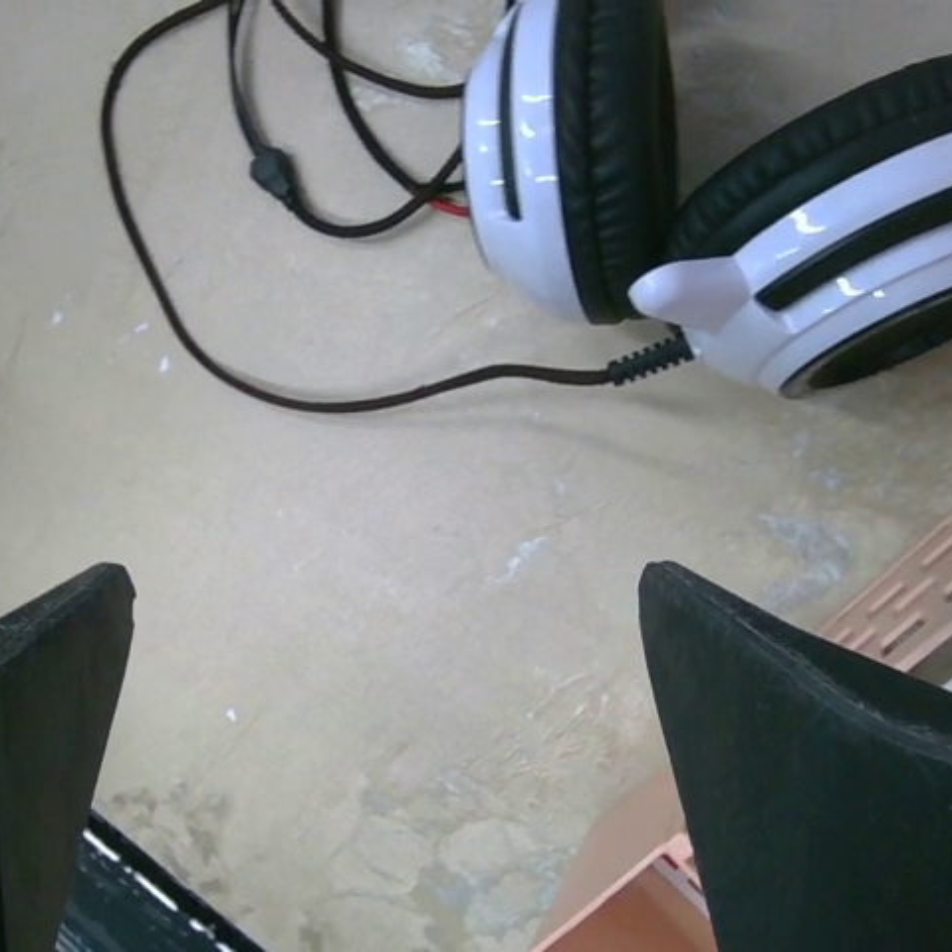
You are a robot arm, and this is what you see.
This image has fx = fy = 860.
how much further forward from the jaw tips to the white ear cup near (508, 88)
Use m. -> 0.141 meters.
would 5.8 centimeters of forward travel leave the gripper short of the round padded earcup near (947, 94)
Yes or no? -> Yes.
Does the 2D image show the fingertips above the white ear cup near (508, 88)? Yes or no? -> No.
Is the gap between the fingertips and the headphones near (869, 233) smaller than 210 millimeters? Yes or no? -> Yes.
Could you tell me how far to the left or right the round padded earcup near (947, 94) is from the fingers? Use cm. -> Right: 12.4 centimeters.
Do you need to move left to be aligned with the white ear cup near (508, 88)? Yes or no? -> No.
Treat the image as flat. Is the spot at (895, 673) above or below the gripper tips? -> Below.
